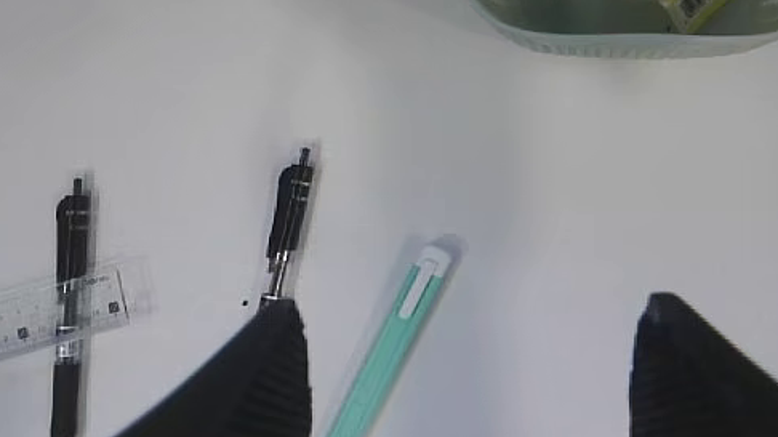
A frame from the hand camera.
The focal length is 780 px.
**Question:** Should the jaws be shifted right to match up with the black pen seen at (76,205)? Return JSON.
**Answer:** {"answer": false}

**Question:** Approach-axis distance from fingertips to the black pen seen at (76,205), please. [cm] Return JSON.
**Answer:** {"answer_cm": 26.3}

